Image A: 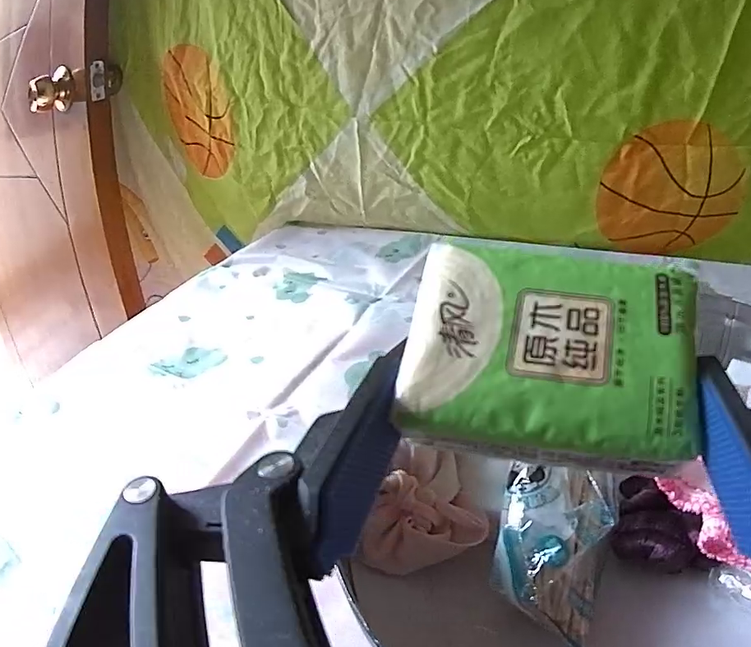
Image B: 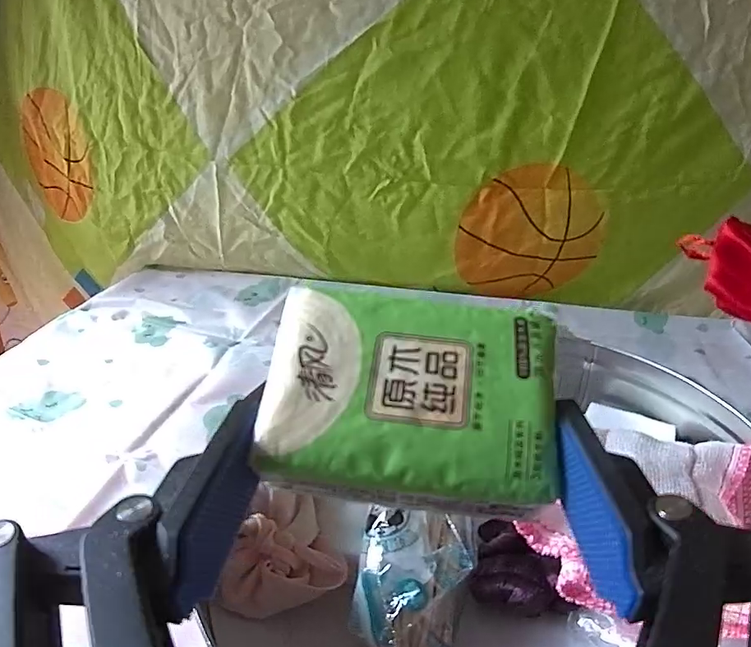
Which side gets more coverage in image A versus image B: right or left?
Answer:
left
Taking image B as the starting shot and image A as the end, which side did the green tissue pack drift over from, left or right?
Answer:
left
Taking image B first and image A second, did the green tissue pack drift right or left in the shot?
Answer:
right
